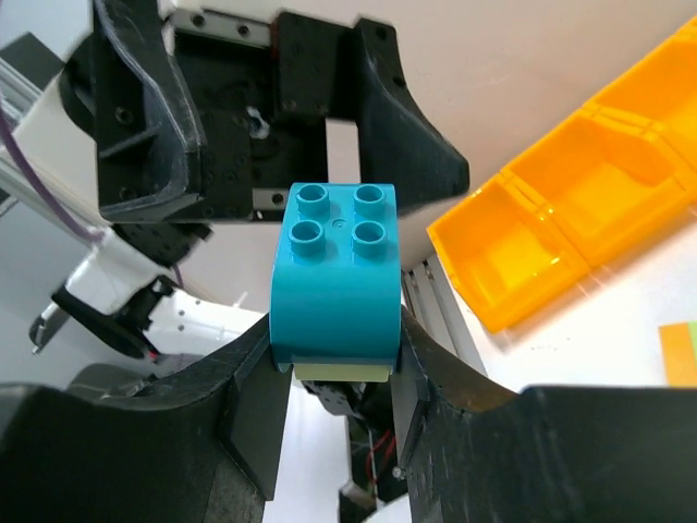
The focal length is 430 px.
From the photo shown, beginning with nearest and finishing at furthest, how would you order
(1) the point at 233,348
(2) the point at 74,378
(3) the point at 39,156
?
(1) the point at 233,348 < (3) the point at 39,156 < (2) the point at 74,378

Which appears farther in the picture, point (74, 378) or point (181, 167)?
point (74, 378)

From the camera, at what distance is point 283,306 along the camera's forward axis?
10.2cm

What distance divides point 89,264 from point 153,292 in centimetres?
7.3

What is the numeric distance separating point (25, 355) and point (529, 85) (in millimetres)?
2829

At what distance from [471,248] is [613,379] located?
0.26 meters

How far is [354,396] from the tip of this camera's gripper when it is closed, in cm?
30.2

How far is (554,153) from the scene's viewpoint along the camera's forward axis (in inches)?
20.96

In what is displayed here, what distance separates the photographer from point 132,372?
8.501ft

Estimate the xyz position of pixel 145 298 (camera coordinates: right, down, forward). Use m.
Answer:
(-0.226, 0.042, 0.453)

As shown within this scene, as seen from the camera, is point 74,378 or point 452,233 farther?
point 74,378

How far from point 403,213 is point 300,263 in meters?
0.09

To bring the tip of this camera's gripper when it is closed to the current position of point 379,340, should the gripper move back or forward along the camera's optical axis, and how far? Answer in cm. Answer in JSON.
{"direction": "back", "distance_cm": 4.6}

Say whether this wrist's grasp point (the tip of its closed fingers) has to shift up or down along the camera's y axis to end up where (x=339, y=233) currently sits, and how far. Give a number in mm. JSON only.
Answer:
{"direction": "up", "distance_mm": 26}

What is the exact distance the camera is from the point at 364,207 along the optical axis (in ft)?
0.38

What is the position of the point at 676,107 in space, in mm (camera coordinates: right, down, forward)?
(385, -183, 511)

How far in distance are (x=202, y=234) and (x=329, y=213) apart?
22.7cm

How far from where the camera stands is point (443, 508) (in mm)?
66

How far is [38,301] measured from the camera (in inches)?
87.32

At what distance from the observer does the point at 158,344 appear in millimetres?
474

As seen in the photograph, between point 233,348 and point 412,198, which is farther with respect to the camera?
point 412,198

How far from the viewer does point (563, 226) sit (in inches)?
16.69

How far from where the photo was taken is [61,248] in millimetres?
2096

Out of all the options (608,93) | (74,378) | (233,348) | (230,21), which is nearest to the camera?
(233,348)

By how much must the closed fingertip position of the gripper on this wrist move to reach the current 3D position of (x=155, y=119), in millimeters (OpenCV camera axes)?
(-66, -68, 1)

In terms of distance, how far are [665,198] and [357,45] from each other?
345 millimetres

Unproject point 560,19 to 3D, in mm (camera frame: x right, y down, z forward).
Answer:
(277, -327, 578)
